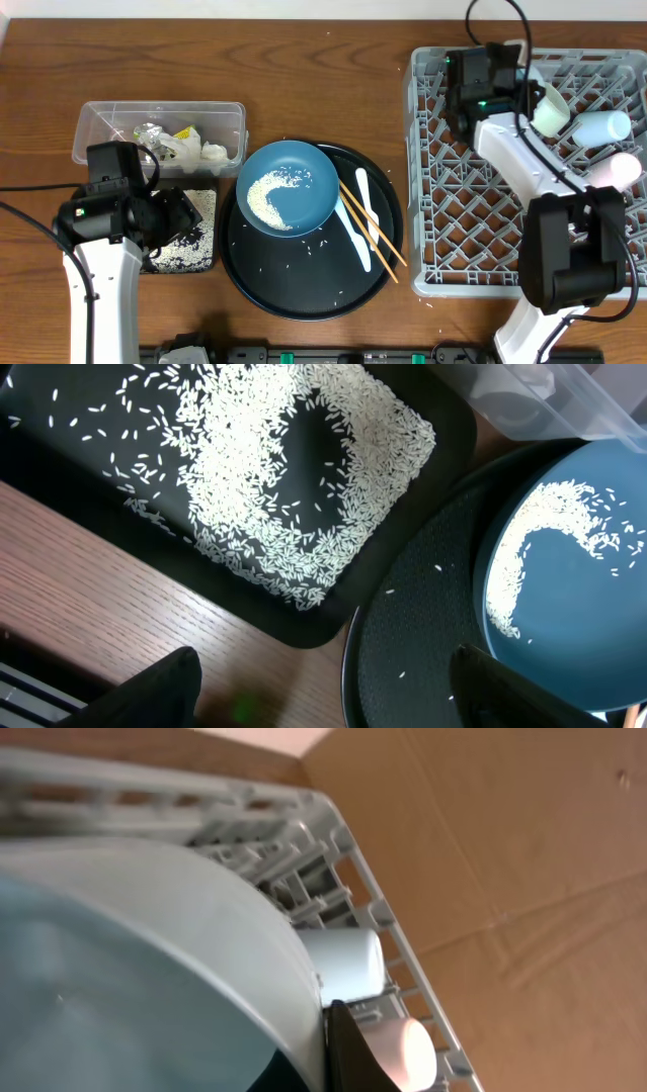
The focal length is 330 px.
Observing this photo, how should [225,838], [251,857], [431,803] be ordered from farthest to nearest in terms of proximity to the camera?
[431,803]
[251,857]
[225,838]

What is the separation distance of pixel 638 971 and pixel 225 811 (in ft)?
1.732

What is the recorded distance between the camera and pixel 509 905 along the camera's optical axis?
47.0 cm

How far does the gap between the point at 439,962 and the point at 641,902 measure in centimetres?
26.2

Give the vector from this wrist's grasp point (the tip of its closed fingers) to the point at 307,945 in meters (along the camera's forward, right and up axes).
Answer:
(0.188, -0.012, 0.003)

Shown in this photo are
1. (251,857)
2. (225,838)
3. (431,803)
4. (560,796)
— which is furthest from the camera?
(431,803)

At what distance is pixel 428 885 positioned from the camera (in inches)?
20.60

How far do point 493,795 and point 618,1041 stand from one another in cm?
37.7

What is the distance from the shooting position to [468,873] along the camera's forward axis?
0.488m

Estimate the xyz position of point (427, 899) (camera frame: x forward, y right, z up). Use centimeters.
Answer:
(53.0, 17.2, 1.5)

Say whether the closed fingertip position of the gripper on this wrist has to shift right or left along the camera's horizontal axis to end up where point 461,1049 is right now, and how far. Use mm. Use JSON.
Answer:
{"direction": "right", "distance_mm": 159}

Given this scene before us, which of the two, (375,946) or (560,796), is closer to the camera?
(375,946)

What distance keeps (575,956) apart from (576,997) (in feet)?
0.198

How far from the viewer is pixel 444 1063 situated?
37.6 centimetres

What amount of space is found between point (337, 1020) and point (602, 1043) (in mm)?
565

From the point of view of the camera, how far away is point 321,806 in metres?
0.362

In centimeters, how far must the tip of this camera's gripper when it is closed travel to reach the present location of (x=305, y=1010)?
2.1

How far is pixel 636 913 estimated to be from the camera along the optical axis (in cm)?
40.0

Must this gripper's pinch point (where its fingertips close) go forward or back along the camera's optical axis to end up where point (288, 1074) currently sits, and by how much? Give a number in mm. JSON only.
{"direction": "back", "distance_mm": 37}

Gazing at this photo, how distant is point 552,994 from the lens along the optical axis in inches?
18.52

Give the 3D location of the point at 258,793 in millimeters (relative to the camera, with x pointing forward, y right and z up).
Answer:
(271, -52, 96)

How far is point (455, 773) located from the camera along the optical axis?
0.464 m

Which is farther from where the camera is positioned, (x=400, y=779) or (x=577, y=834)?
(x=400, y=779)

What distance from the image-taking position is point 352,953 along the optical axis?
0.901 feet

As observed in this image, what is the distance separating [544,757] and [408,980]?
1.072ft

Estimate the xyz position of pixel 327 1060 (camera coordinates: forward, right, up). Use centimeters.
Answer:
(6.5, 0.1, -3.0)

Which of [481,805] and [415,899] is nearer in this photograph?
[481,805]
